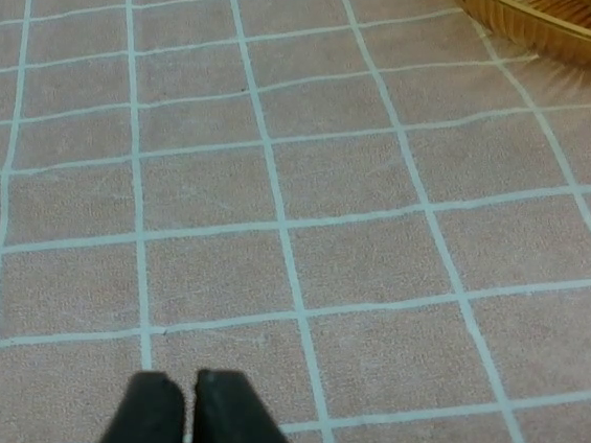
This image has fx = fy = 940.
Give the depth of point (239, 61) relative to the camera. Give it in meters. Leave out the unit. 0.387
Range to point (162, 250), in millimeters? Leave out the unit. 308
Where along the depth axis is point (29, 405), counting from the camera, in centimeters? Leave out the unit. 26.3
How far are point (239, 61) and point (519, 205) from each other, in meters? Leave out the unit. 0.130
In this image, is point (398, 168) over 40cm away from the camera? no
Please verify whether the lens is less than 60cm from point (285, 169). yes
